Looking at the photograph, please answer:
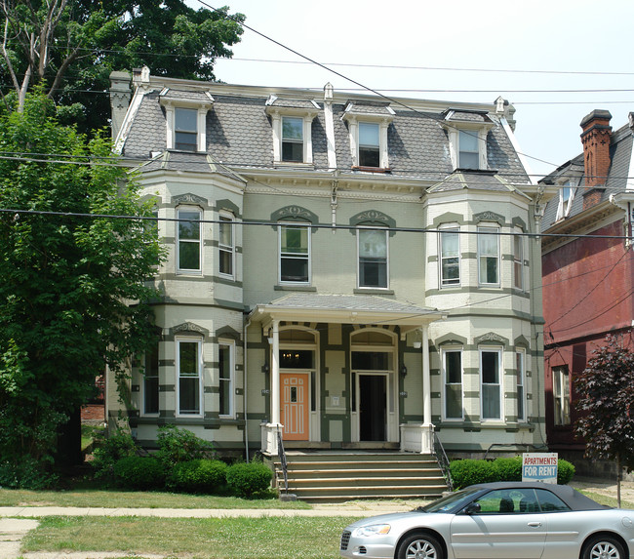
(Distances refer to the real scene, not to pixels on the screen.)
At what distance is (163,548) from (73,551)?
1.42 m

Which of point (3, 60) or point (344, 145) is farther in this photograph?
point (3, 60)

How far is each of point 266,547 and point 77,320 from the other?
8928mm

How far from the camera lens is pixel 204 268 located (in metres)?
24.1

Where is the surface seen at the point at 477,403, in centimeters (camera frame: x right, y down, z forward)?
(476, 367, 2505)

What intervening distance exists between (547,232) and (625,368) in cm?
1541

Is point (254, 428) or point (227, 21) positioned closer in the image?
point (254, 428)

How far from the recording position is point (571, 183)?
3431cm

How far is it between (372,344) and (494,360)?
148 inches

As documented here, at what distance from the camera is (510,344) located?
83.8ft

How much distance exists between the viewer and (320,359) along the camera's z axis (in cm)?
2570

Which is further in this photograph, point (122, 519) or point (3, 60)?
point (3, 60)

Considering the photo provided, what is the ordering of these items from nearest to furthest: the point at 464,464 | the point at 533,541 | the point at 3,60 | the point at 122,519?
1. the point at 533,541
2. the point at 122,519
3. the point at 464,464
4. the point at 3,60

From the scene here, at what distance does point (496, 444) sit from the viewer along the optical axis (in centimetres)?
2489

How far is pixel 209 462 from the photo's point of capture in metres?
21.5

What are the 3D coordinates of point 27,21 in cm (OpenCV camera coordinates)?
(-1109, -987, 3238)

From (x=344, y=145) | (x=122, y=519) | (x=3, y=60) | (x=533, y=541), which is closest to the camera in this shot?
(x=533, y=541)

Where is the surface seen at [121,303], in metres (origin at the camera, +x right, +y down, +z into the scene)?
(-5.26, 0.66, 22.70)

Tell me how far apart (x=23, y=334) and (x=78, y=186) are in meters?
4.00

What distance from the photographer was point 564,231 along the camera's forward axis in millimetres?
32562

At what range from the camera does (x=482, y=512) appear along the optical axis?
1291 centimetres

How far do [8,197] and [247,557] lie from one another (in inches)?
461

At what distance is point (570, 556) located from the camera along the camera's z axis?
1270 centimetres
